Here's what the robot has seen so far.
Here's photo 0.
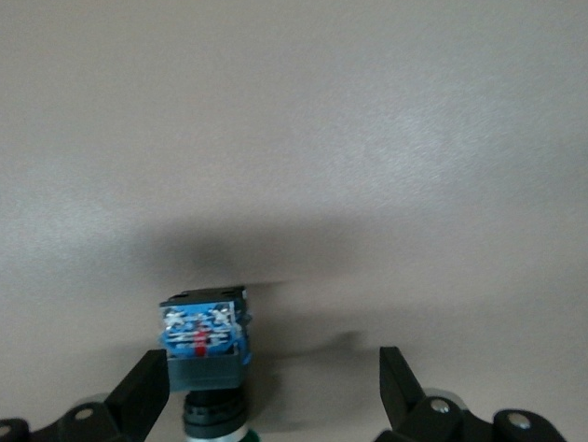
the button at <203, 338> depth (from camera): 15.7 centimetres
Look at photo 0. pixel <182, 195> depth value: 18.0 centimetres
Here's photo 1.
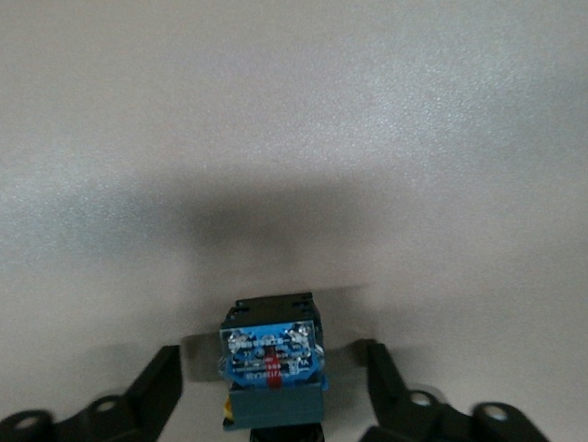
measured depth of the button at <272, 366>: 12.6 centimetres
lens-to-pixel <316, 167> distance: 14.1 centimetres
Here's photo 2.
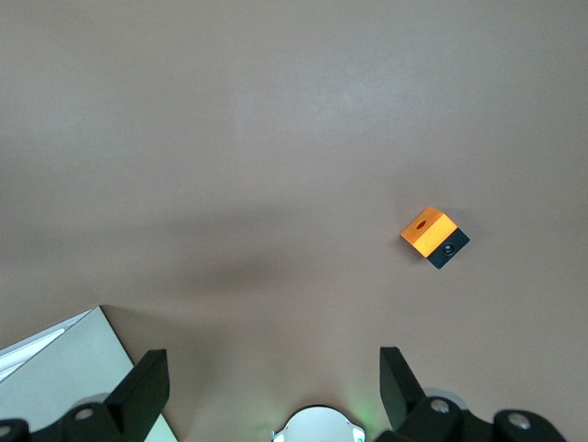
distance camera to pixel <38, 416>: 47.9 centimetres
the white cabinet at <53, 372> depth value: 53.2 centimetres
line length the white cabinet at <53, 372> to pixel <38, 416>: 6.6 centimetres
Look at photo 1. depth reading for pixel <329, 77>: 13.6 centimetres
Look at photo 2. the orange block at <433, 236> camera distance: 58.2 centimetres
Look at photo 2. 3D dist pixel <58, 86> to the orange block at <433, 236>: 68.1 centimetres
